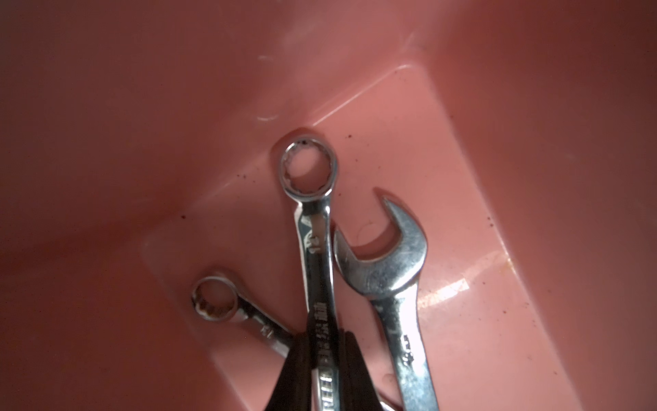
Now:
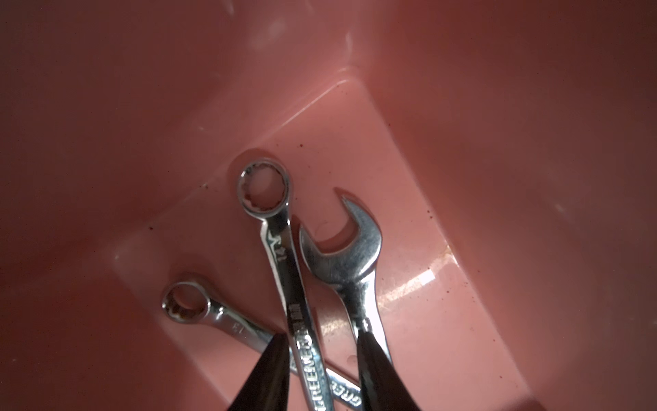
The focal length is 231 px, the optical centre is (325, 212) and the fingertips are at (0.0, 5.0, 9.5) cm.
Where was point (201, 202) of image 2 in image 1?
[237, 193]
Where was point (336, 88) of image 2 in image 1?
[394, 74]
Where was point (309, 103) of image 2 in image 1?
[363, 88]
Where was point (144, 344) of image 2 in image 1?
[168, 342]
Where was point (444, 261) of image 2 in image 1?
[503, 276]
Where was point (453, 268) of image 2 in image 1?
[514, 285]
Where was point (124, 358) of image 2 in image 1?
[145, 357]
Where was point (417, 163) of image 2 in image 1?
[482, 160]
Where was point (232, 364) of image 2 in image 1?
[259, 373]
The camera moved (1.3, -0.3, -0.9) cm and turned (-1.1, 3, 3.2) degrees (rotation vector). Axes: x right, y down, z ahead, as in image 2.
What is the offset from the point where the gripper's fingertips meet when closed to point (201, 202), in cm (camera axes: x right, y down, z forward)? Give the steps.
In image 1: (237, 193)
Lens distortion: small
Corrected for the turn = (237, 193) rotated by (1.1, -3, -3.2) degrees = (222, 193)
Shift in x = 222 - 201 = 21 px
Pixels from centre = 222 - 325 = -103 px
Depth = (focal length * move right - pixels from centre * move ahead) / shift = (231 * 1.3 - (-103) * (-0.9)) / 21 = (300.3 - 92.7) / 21 = 207.6 / 21 = 9.9 cm
Right of the camera = (x - centre x) * depth / focal length = (201 - 325) * 9.9 / 231 = -5.3 cm
Down from the camera = (y - centre y) * depth / focal length = (202 - 212) * 9.9 / 231 = -0.4 cm
From the fingertips = (right, down, depth) - fingertips = (-5.3, -0.4, 9.9) - (0.0, 5.0, 9.5) = (-5.3, -5.4, 0.4) cm
If I closed now, would that point be between the fingertips? no
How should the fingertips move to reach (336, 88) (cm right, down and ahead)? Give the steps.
In image 1: (394, 74)
Lens distortion: small
Corrected for the turn = (394, 74) rotated by (1.1, -3, -3.2) degrees = (374, 66)
Shift in x = 374 - 336 = 38 px
Pixels from centre = 374 - 325 = 49 px
Depth = (focal length * move right - pixels from centre * move ahead) / shift = (231 * 1.3 - 49 * (-0.9)) / 38 = (300.3 - (-44.1)) / 38 = 344.4 / 38 = 9.1 cm
Right of the camera ≈ 0.4 cm
Down from the camera ≈ -4.6 cm
From the fingertips = (right, down, depth) - fingertips = (0.4, -4.6, 9.1) - (0.0, 5.0, 9.5) = (0.4, -9.6, -0.4) cm
If I closed now, would that point be between the fingertips? no
